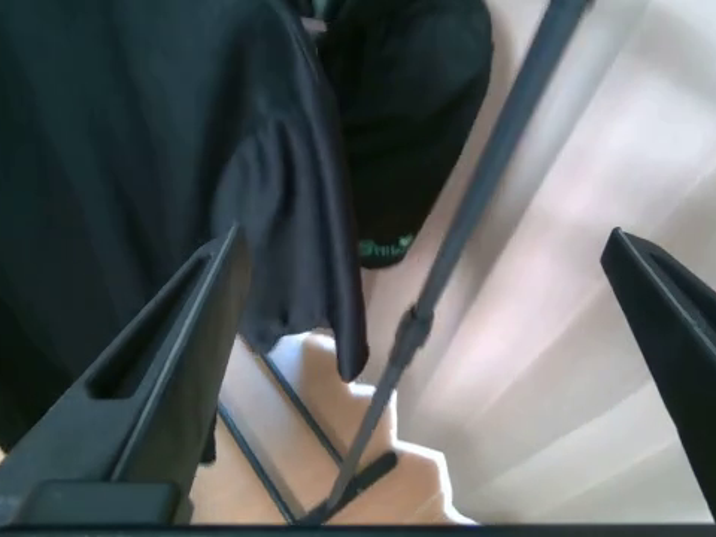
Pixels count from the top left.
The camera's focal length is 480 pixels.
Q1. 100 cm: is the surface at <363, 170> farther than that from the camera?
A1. no

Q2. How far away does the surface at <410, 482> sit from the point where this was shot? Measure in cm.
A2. Roughly 112.6 cm from the viewpoint.

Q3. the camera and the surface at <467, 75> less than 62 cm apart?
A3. yes

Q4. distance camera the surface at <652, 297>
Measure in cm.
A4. Around 12.2 cm.

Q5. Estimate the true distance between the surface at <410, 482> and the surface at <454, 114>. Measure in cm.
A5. 91.9 cm

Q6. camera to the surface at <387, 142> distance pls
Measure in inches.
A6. Maybe 20.4 in.

